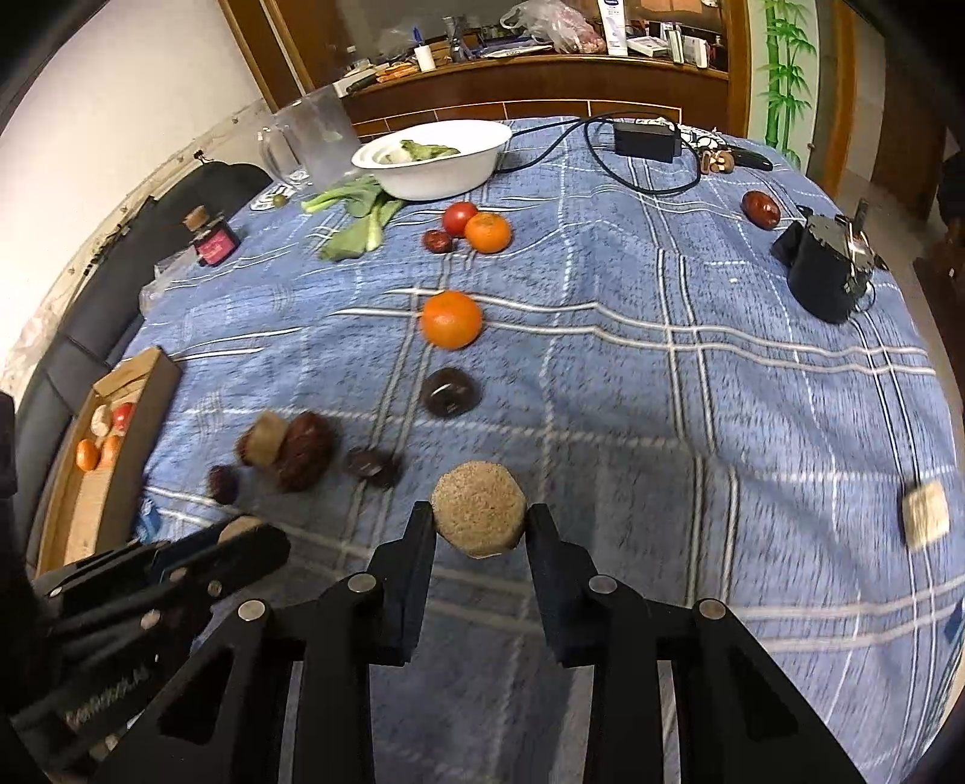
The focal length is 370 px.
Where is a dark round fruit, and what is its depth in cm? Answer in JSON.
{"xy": [450, 393], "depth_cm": 17.3}
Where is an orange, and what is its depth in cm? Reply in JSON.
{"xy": [450, 316], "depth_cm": 19.1}
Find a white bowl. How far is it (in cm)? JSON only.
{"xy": [440, 178], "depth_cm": 27.0}
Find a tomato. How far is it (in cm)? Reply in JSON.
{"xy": [457, 216], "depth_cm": 24.8}
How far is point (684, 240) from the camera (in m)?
0.215
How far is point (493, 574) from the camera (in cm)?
14.1
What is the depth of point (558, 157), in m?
0.316
